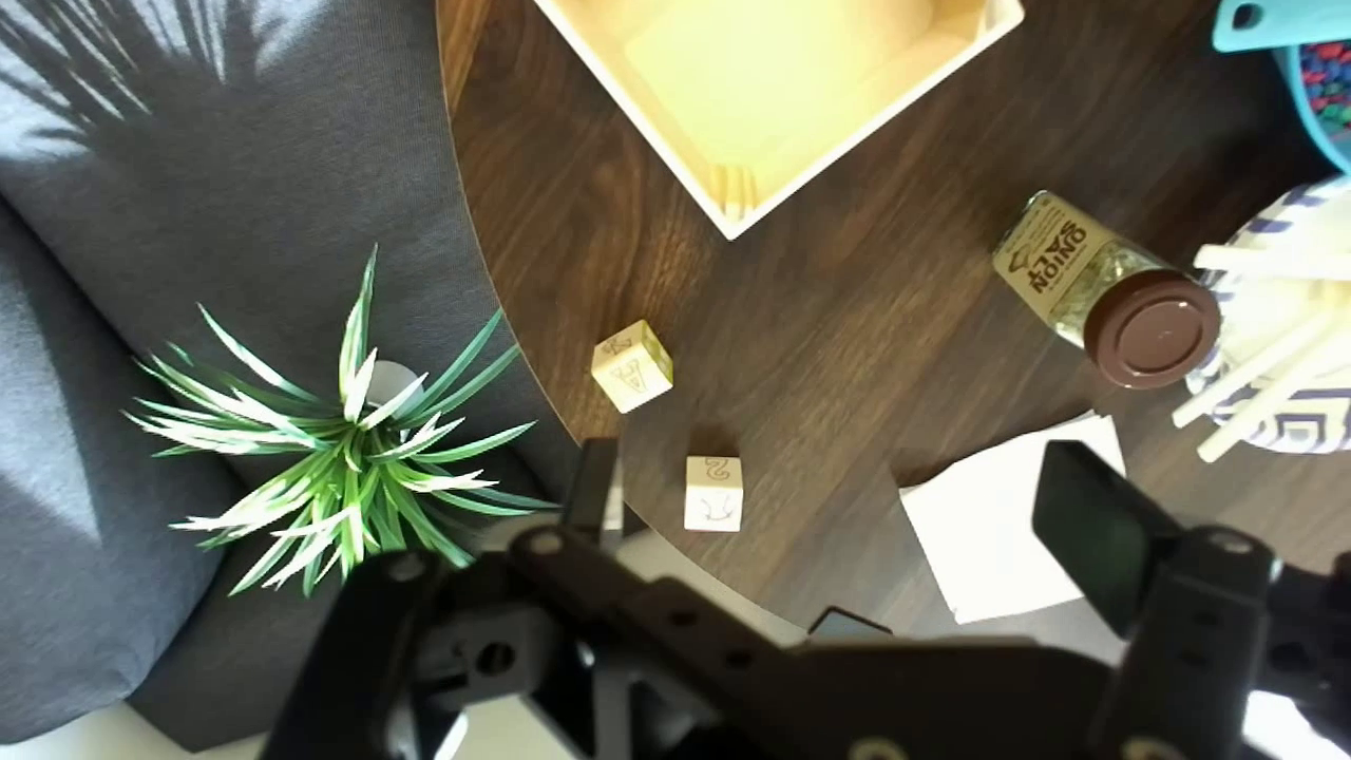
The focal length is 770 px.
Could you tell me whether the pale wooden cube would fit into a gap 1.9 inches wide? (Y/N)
Y.
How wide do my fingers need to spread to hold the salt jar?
1.7 inches.
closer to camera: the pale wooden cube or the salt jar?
The salt jar.
